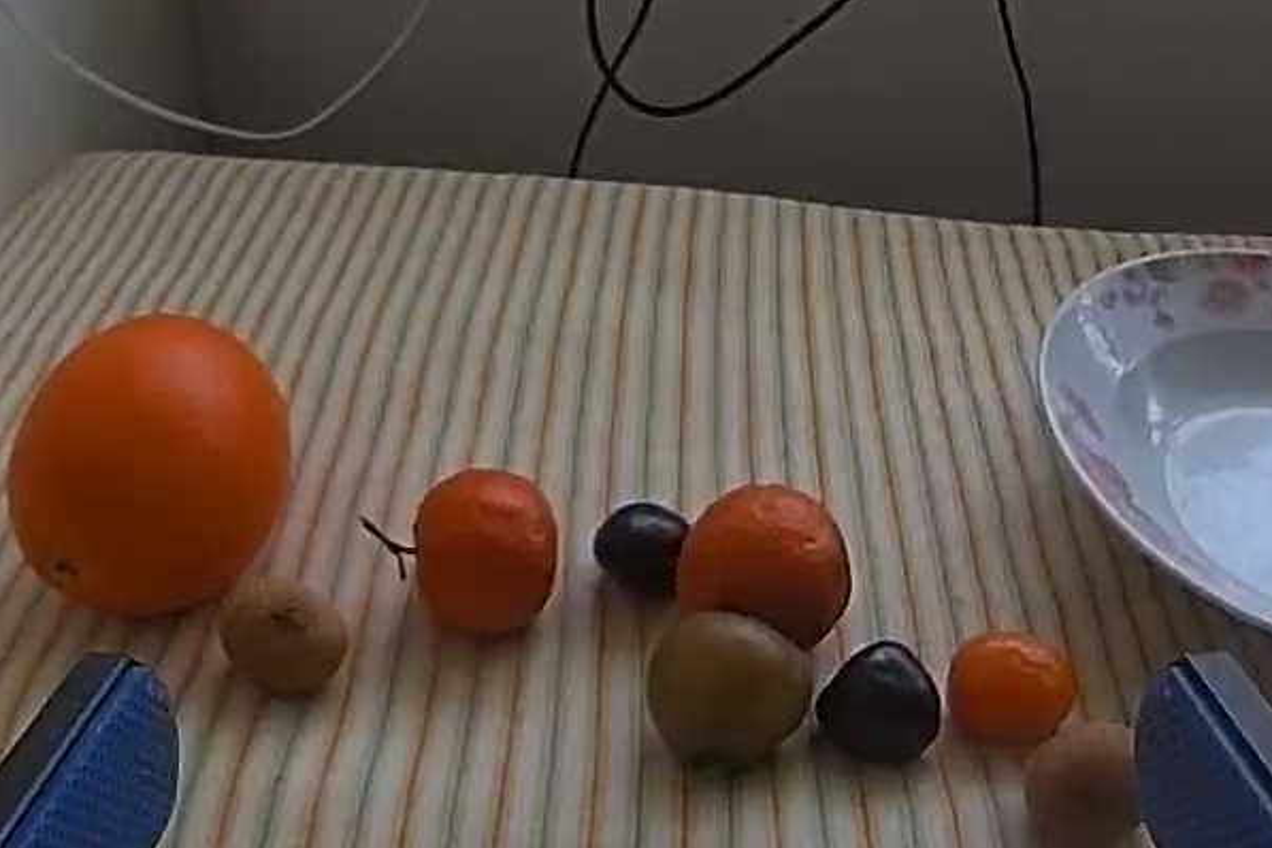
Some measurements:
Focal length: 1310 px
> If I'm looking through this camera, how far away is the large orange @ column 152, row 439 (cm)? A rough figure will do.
Depth: 27 centimeters.
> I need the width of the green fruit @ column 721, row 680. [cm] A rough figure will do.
Somewhere near 3 centimeters.
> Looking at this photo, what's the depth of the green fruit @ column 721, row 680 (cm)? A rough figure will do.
25 centimeters or so.
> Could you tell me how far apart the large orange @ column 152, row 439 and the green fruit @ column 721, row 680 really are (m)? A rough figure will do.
It's about 0.13 meters.
